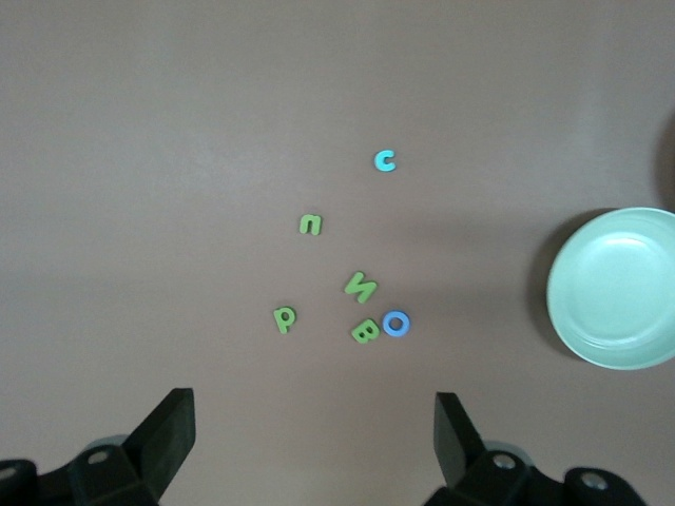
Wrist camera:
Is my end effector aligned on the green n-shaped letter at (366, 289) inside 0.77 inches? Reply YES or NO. NO
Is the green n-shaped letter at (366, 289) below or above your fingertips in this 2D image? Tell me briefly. In the 2D image, the green n-shaped letter at (366, 289) is above the fingertips.
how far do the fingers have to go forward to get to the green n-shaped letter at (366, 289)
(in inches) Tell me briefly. About 13.7 inches, forward only.
